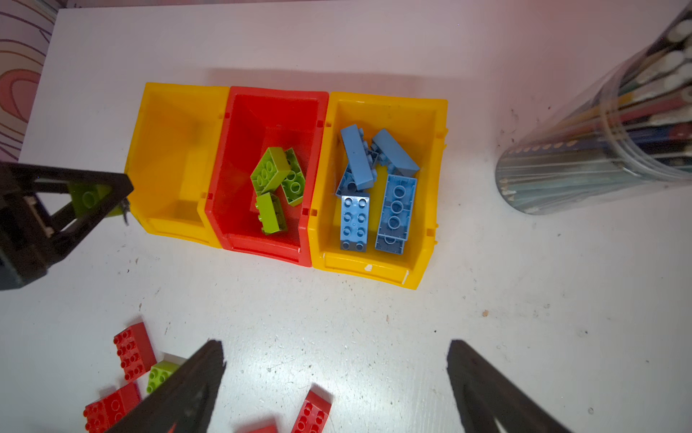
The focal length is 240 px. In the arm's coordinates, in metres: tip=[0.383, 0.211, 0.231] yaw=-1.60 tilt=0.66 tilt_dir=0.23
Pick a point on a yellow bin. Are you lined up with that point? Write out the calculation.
Yellow bin: at (414, 119)
Going straight down, the gripper lands at: (365, 287)
Offset right in the image ~ 0.061 m
Offset up in the image ~ 0.171 m
Image right, in the arm's axes = (cos(yaw), sin(yaw)) = (cos(-1.60), sin(-1.60)) = (-0.029, -1.000)
Image up, in the arm's axes = (-sin(yaw), cos(yaw)) = (1.000, -0.029)
Move = offset right * image right + offset up * image up = 0.061 * (-0.029, -1.000) + 0.171 * (1.000, -0.029) = (0.169, -0.066) m
Target = tip + move = (0.383, 0.211) + (0.169, -0.066) = (0.552, 0.145) m
Length of the move = sqrt(0.169**2 + (-0.066)**2) = 0.181 m
Lined up (within 0.02 m)? 0.181 >= 0.02, so no
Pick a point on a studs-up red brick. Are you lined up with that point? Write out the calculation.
Studs-up red brick: at (135, 352)
Going straight down, the gripper lands at: (365, 287)
Offset right in the image ~ -0.314 m
Offset up in the image ~ -0.083 m
Image right, in the arm's axes = (cos(yaw), sin(yaw)) = (cos(-1.60), sin(-1.60)) = (-0.029, -1.000)
Image up, in the arm's axes = (-sin(yaw), cos(yaw)) = (1.000, -0.029)
Move = offset right * image right + offset up * image up = -0.314 * (-0.029, -1.000) + (-0.083) * (1.000, -0.029) = (-0.074, 0.316) m
Target = tip + move = (0.383, 0.211) + (-0.074, 0.316) = (0.309, 0.527) m
Length of the move = sqrt((-0.074)**2 + 0.316**2) = 0.325 m
Lined up (within 0.02 m)? 0.325 >= 0.02, so no
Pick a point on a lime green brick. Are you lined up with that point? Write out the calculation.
Lime green brick: at (272, 169)
Going straight down, the gripper lands at: (365, 287)
Offset right in the image ~ -0.105 m
Offset up in the image ~ 0.135 m
Image right, in the arm's axes = (cos(yaw), sin(yaw)) = (cos(-1.60), sin(-1.60)) = (-0.029, -1.000)
Image up, in the arm's axes = (-sin(yaw), cos(yaw)) = (1.000, -0.029)
Move = offset right * image right + offset up * image up = -0.105 * (-0.029, -1.000) + 0.135 * (1.000, -0.029) = (0.138, 0.101) m
Target = tip + move = (0.383, 0.211) + (0.138, 0.101) = (0.521, 0.312) m
Length of the move = sqrt(0.138**2 + 0.101**2) = 0.171 m
Lined up (within 0.02 m)? 0.171 >= 0.02, so no
